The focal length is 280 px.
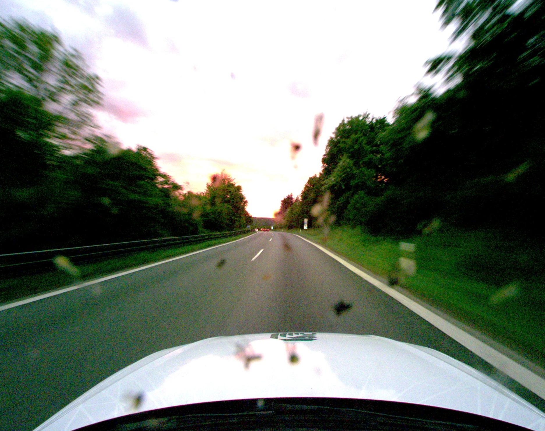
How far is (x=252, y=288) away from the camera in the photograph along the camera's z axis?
695 centimetres

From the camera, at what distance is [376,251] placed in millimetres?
10946

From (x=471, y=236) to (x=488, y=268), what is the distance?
9.40 ft

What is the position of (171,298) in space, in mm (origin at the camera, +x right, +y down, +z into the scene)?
(-2184, 1795, 6255)

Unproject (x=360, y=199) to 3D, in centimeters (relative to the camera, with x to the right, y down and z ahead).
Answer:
(910, -162, 2861)

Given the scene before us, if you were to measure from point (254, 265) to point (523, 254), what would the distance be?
8.23m

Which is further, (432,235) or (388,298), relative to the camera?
(432,235)

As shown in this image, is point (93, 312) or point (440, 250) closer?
point (93, 312)

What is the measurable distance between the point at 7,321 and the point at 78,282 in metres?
3.70

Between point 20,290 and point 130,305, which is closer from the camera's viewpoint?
point 130,305

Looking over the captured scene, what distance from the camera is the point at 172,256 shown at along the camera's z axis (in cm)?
1545

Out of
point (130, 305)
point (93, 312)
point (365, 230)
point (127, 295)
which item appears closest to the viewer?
point (93, 312)

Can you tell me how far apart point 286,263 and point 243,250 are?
6.88 meters

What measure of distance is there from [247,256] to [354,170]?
27.0m

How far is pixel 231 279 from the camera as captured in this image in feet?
27.2

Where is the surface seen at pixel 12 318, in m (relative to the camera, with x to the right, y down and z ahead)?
(-4.49, 1.78, 5.15)

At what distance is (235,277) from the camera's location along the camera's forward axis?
28.5 ft

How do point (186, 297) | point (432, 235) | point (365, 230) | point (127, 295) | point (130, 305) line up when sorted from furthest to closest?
point (365, 230) > point (432, 235) > point (127, 295) > point (186, 297) > point (130, 305)

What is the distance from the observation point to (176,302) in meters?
5.86

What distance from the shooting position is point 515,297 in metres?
4.37

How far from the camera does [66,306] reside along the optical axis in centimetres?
593

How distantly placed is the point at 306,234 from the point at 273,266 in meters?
30.0

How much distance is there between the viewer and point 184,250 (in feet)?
57.4
